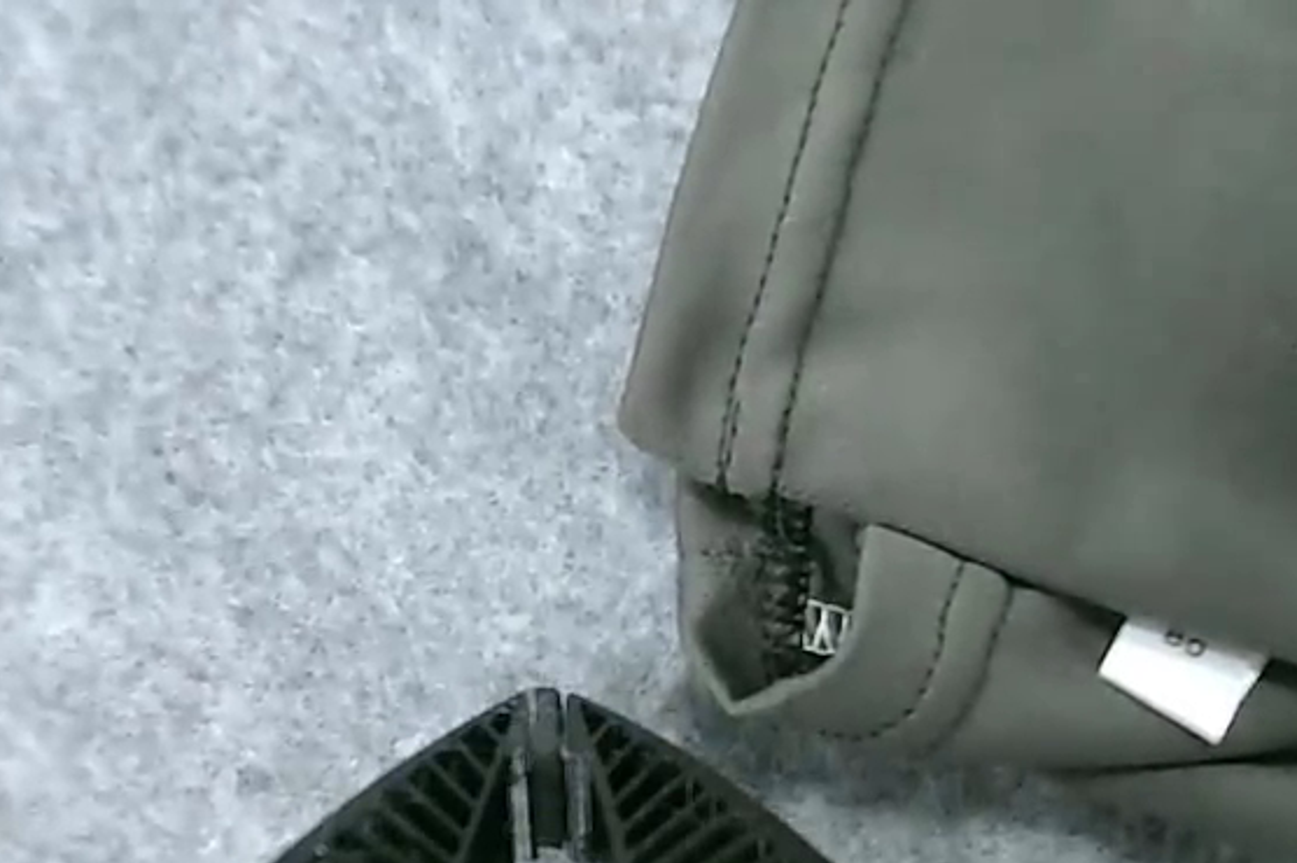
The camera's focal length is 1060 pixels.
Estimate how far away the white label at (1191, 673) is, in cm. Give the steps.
Real size ≈ 1.5 cm
Edge pixels: (1120, 630), (1242, 703)
Apparent size = sqrt((1242 - 1120)^2 + (703 - 630)^2) = 142 px
Distance from the camera = focal length * real size / apparent size = 1060 * 1.5 / 142 = 11.2 cm
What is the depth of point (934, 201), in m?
0.117
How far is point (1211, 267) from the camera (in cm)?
11.4
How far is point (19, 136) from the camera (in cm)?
13.1
